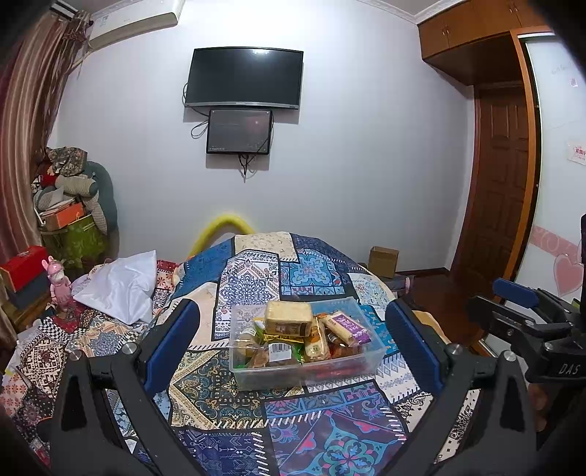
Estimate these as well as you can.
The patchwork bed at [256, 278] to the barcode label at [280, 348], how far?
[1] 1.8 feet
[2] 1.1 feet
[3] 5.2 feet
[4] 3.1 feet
2
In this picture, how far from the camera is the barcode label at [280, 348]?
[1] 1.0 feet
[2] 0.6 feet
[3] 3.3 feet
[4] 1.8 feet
1
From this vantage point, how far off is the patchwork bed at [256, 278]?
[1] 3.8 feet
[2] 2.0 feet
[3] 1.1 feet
2
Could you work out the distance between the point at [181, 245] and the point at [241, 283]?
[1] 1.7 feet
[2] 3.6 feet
2
